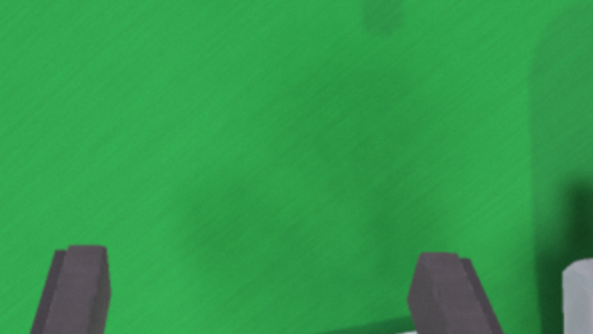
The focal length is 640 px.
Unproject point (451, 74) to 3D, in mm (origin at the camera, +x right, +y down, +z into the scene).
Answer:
(38, -23, 165)

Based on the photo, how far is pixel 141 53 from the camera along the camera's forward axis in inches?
6.75

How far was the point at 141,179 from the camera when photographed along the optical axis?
17.3 centimetres

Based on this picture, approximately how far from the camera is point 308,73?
0.552 ft

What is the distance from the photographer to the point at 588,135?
0.538 ft

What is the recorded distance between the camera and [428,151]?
0.167 meters

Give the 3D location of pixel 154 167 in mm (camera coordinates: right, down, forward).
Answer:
(-39, 0, 173)

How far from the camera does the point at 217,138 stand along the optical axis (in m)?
0.171

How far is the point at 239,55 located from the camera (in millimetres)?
169

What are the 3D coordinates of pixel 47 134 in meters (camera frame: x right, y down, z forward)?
(-0.071, -0.009, 0.175)

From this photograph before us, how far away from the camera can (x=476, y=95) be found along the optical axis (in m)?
0.165

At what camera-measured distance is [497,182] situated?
0.166 m
